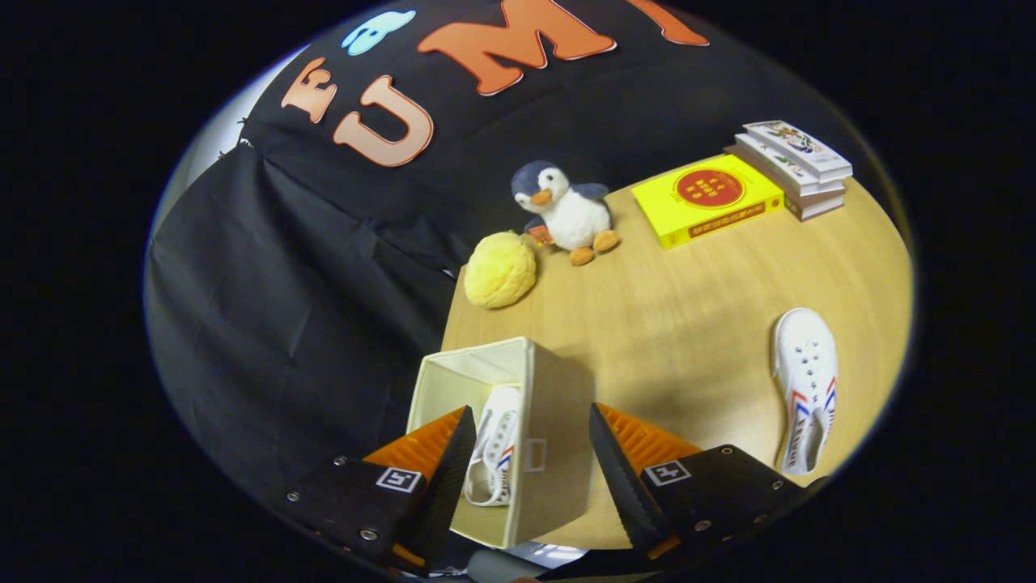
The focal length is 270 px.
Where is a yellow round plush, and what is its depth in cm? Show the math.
Position in the image: (502, 264)
Edges: (467, 269), (536, 269)
Apparent size = 536 − 467 = 69 px
Real size ≈ 13.0 cm
Distance from the camera = focal length × real size / apparent size = 270 × 13.0 / 69 = 50.9 cm
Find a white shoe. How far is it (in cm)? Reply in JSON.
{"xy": [494, 446], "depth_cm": 32.2}
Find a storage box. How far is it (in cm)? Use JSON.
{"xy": [462, 373], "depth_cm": 37.0}
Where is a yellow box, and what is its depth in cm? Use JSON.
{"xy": [714, 193], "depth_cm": 33.0}
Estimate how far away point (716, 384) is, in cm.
24.3
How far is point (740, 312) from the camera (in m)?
0.264
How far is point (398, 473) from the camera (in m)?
0.067
